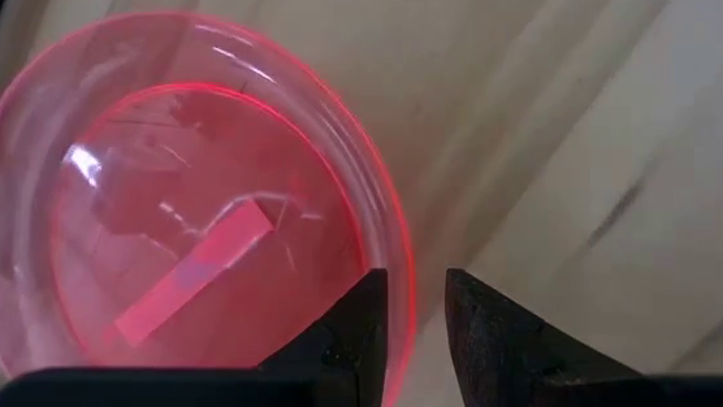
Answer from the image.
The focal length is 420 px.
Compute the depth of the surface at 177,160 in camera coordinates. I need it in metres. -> Around 0.137 metres
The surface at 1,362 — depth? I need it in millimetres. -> Around 167 millimetres
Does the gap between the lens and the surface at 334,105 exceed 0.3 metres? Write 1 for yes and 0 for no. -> 0
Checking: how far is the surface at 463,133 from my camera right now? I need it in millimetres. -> Around 113 millimetres
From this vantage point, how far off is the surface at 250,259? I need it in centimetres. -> Around 13.3 centimetres
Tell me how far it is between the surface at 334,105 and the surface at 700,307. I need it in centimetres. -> Around 11.0 centimetres
